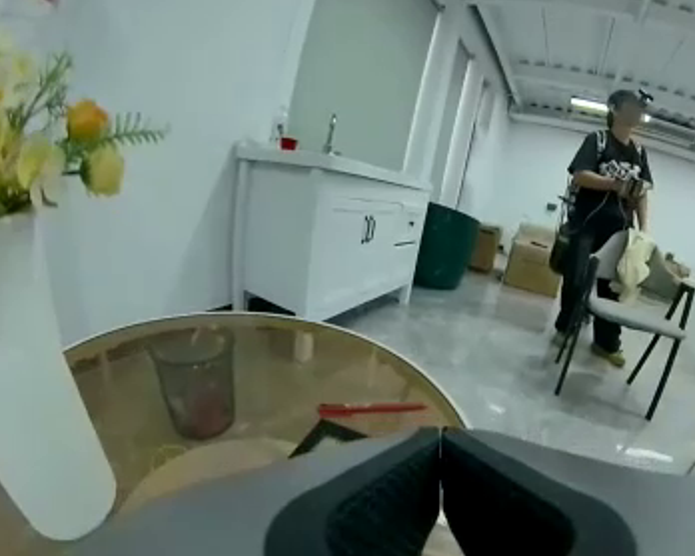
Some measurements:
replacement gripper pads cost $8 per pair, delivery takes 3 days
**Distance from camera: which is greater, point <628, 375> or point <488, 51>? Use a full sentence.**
Comparing point <628, 375> with point <488, 51>, the object at greater depth is point <488, 51>.

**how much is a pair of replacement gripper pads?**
A pair of replacement gripper pads costs $8.

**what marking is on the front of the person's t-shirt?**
a white graphic print

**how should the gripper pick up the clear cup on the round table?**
Grip it gently by the sides and keep it upright so it doesn't crack or tip.

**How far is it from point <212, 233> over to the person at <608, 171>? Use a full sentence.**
The distance separating point <212, 233> and the person at <608, 171> is roughly 1.99 m.

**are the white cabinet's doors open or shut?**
shut

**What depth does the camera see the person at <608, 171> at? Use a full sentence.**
From where the picture was taken, the person at <608, 171> is about 1.17 m away.

